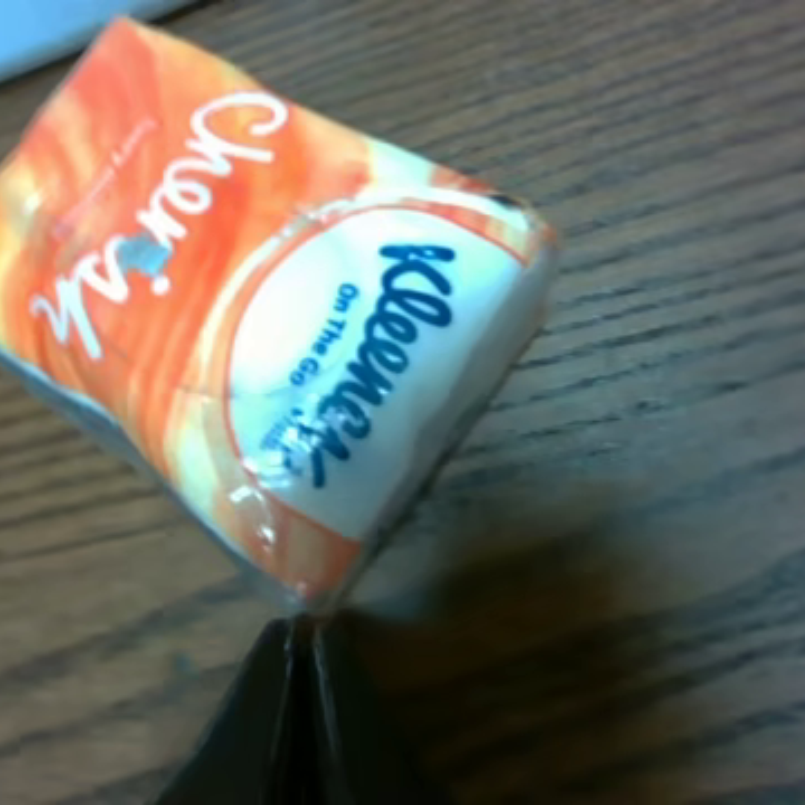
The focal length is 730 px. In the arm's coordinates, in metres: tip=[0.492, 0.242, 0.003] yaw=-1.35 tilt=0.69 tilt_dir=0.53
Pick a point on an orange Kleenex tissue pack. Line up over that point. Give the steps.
Orange Kleenex tissue pack: at (249, 282)
Spot straight below the gripper: (314, 656)
Gap right in the picture ≈ 0.000 m
Gap up in the picture ≈ 0.044 m
Picture right, in the arm's axes = (cos(yaw), sin(yaw)) = (cos(-1.35), sin(-1.35)) = (0.219, -0.976)
Picture up, in the arm's axes = (-sin(yaw), cos(yaw)) = (0.976, 0.219)
Move = gap right × picture right + gap up × picture up = 0.000 × (0.219, -0.976) + 0.044 × (0.976, 0.219) = (0.043, 0.010) m
Goal = tip + move = (0.492, 0.242) + (0.043, 0.010) = (0.535, 0.252) m
Distance to move = √(0.043² + 0.010²) = 0.044 m
Already lined up (within 0.02 m)? 0.044 ≥ 0.02, so no
